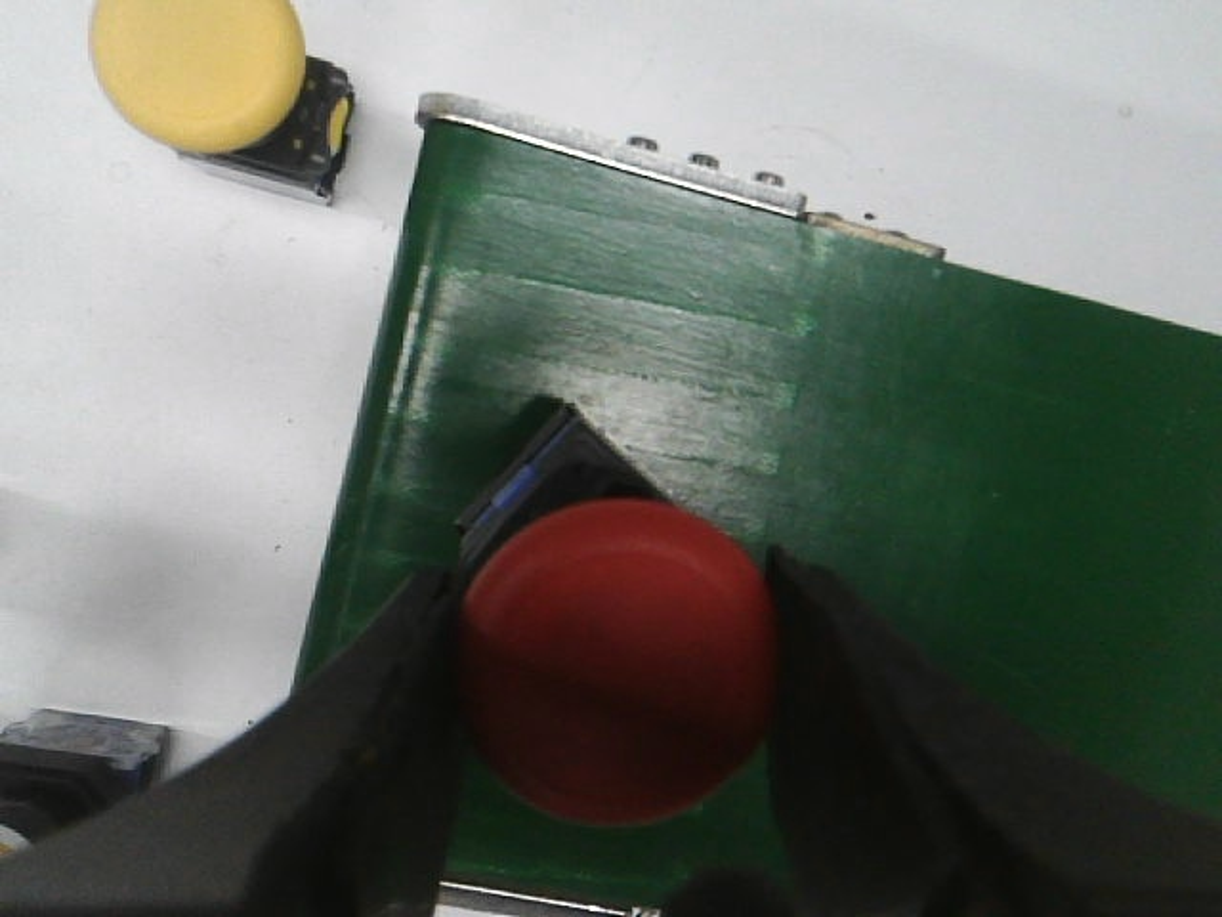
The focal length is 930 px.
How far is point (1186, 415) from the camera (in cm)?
20.9
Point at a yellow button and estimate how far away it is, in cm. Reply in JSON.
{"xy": [205, 75], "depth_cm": 17.8}
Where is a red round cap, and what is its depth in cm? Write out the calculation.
Position in the image: (621, 629)
Opposite edges: (617, 501), (617, 824)
Apparent size = 824 - 501 = 323 px
Actual size ~ 3.9 cm
Depth = focal length * actual size / apparent size = 930 * 3.9 / 323 = 11.2 cm
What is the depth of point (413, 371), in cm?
19.0
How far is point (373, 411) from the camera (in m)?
0.193
